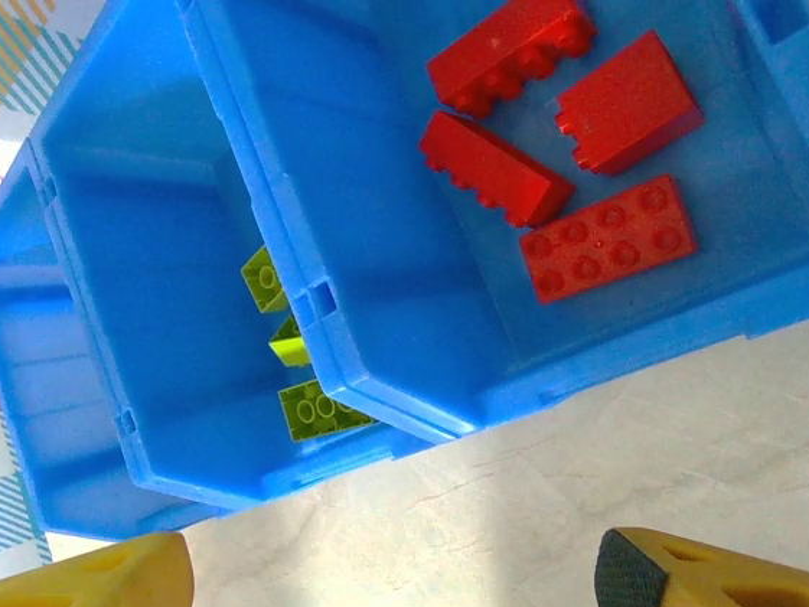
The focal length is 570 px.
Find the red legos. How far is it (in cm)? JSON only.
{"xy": [566, 130], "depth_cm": 22.1}
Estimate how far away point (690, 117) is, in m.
0.202
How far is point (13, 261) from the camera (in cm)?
40.4
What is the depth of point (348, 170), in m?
0.227
